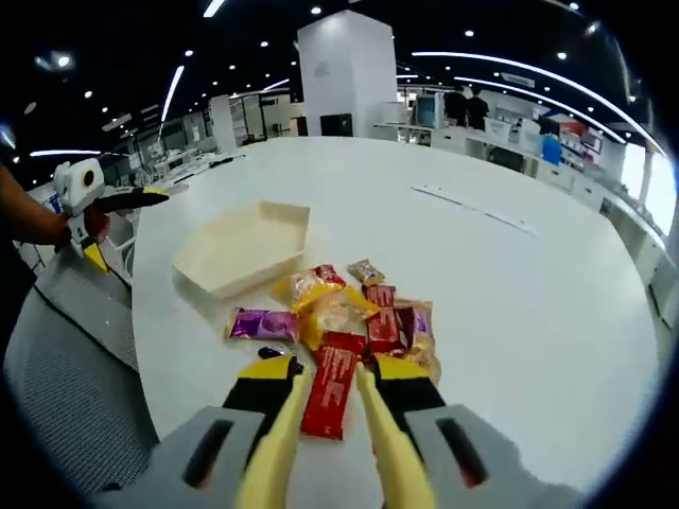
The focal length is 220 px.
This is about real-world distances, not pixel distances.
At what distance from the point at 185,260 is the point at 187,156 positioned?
552.1cm

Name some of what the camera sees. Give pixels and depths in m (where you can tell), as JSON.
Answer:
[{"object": "cream six-sided tray", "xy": [242, 246], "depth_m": 0.319}, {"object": "red snack packet", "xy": [327, 385], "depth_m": 0.141}, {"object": "white counter", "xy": [530, 308]}]

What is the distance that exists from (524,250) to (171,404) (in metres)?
0.500

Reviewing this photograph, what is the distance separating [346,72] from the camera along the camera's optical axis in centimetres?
213.4

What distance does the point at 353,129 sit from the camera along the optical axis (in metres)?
2.611

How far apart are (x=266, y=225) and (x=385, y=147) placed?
0.763 m

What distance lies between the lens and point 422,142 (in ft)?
9.620

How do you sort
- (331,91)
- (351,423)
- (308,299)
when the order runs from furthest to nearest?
(331,91) → (308,299) → (351,423)

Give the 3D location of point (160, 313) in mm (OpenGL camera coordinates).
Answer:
(-231, -70, -224)

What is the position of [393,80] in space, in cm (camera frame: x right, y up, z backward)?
(89.5, 277.5, -250.9)

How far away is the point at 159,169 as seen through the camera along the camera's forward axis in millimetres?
3718

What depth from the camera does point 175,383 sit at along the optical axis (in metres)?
0.152

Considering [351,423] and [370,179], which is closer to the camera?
[351,423]

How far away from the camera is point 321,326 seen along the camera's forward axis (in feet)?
0.601

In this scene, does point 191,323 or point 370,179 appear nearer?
point 191,323

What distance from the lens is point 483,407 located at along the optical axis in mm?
119

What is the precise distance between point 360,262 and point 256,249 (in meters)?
0.151

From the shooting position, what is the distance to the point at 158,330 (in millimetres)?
203
